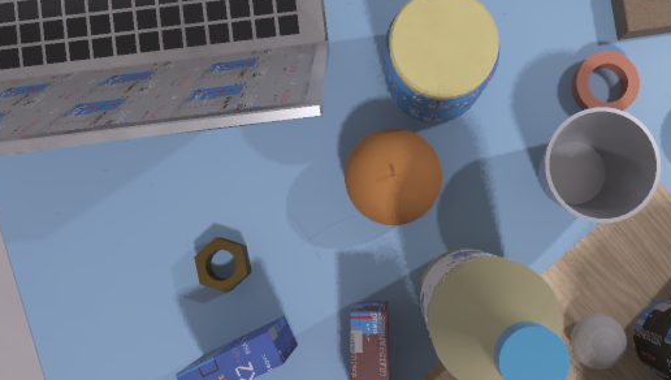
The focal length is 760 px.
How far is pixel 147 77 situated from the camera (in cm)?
57.6

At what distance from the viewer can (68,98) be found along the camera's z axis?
54.5 centimetres

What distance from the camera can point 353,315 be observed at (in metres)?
0.551

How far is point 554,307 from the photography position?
41.9cm

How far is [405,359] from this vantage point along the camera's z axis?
2.031 feet

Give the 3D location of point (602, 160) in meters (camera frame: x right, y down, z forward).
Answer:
(0.219, -0.024, 0.610)

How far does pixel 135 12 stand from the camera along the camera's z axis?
0.635 metres

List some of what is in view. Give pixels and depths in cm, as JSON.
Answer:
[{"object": "box", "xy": [237, 362], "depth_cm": 54.4}, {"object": "cup", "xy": [601, 165], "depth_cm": 61.0}, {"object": "nut", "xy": [210, 275], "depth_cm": 61.6}, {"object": "bottle", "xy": [494, 323], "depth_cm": 36.1}]

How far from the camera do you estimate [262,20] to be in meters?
0.626

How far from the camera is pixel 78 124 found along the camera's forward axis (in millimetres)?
475
